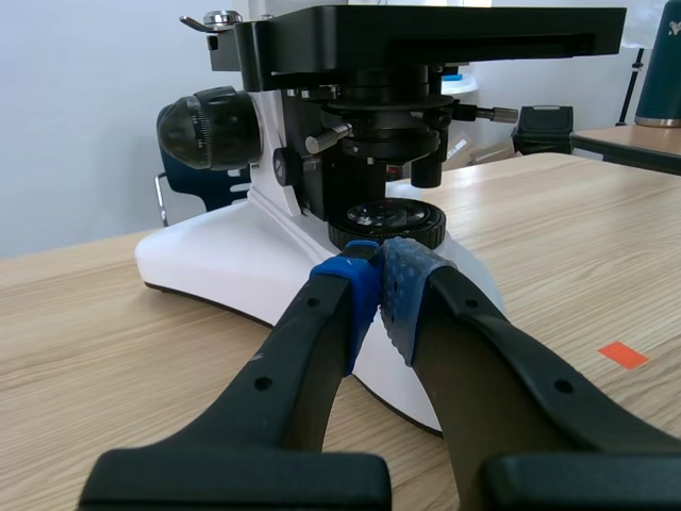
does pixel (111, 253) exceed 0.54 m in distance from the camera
no
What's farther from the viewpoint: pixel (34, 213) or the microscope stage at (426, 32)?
pixel (34, 213)
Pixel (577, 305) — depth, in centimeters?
roughly 29.3 cm
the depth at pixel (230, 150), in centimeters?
roughly 27.3 cm
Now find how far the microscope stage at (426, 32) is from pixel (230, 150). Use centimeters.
roughly 17.8 cm
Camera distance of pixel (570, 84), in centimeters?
roughly 208.3 cm
